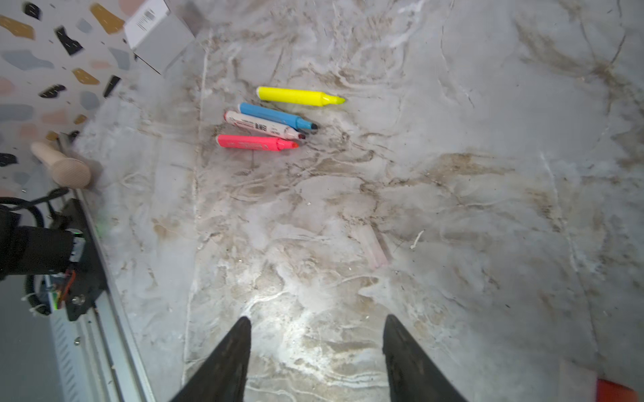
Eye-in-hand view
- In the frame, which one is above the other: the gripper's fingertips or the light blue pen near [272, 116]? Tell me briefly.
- In the frame, the light blue pen near [272, 116] is above the gripper's fingertips.
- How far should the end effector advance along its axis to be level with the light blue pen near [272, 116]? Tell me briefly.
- Something like 22.7 centimeters.
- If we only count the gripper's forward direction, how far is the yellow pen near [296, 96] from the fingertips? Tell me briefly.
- 23.5 centimeters.
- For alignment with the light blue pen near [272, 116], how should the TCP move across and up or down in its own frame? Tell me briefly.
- Shift 5.8 centimeters to the left and 5.0 centimeters up.
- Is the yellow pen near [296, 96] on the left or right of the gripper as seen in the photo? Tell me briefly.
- Pretty sure it's left.
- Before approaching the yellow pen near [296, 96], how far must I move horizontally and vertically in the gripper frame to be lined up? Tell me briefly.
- Shift 2.8 centimeters to the left and 7.0 centimeters up.
